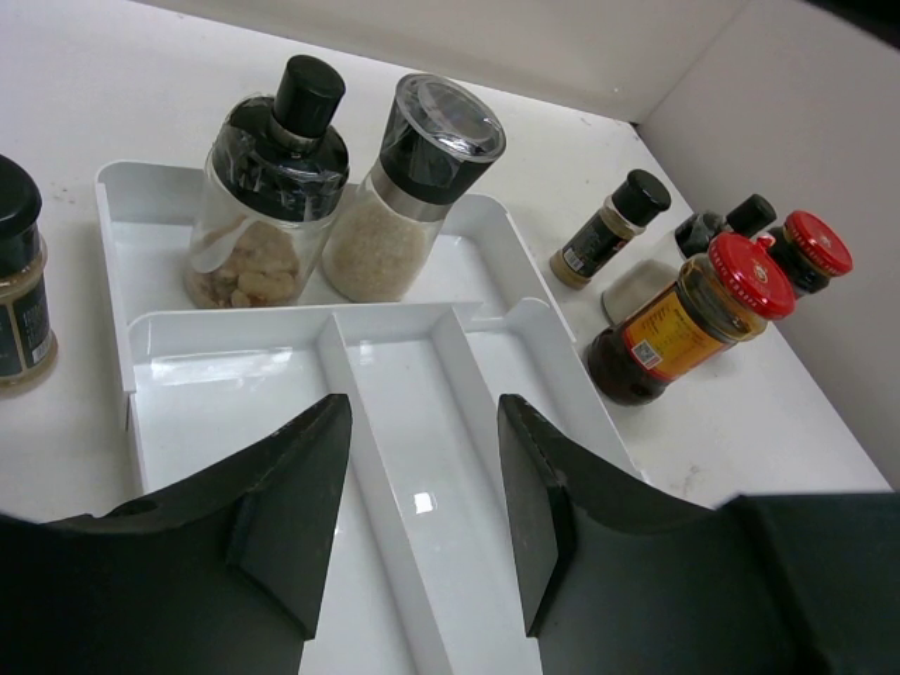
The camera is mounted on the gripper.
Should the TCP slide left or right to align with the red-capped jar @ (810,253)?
right
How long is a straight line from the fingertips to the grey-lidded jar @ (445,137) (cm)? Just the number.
15.8
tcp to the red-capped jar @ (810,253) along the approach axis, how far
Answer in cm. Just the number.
24.8
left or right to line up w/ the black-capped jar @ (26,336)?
left
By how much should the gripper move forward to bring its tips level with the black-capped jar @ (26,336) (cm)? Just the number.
5.7
